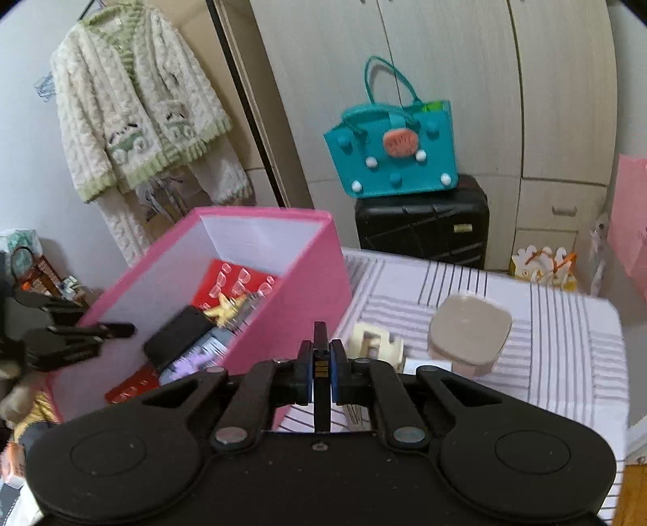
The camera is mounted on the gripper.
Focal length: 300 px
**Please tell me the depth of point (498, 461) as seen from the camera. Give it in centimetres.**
Approximately 4.3 centimeters.

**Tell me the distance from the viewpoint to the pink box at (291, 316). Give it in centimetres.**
Approximately 23.4 centimeters.

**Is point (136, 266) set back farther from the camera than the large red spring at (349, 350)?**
Not found.

